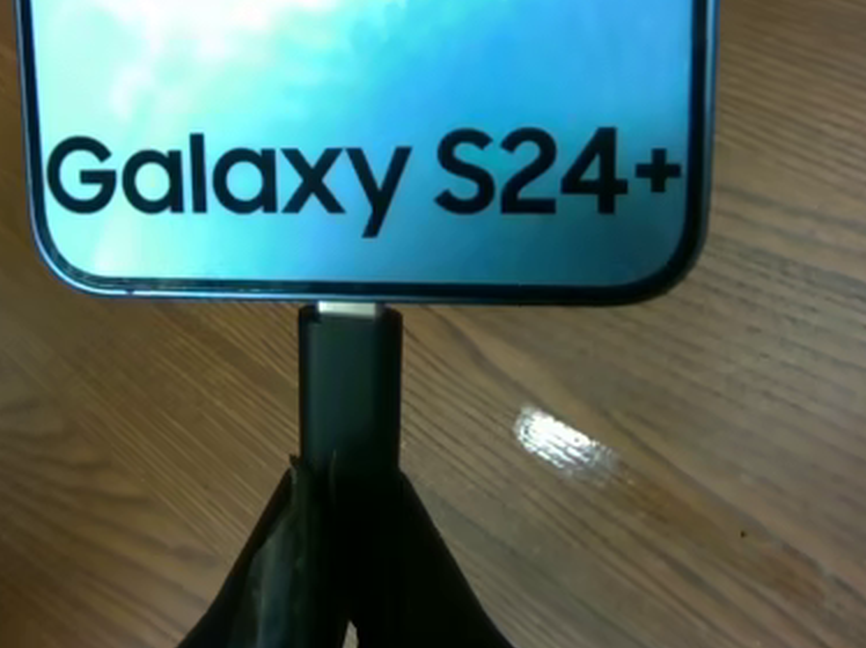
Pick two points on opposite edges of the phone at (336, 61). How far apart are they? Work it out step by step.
Physical size: about 6.8 cm
Opposite edges: (21, 61), (714, 61)
Apparent size = 714 - 21 = 693 px
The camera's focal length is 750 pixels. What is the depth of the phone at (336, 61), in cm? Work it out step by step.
Distance from the camera = focal length * physical size / apparent size = 750 * 6.8 / 693 = 7.4 cm
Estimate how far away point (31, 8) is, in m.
0.075
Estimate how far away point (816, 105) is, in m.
0.307
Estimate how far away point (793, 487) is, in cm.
28.3
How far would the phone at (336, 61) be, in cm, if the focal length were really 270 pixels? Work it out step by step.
Distance from the camera = focal length * physical size / apparent size = 270 * 6.8 / 693 = 2.6 cm
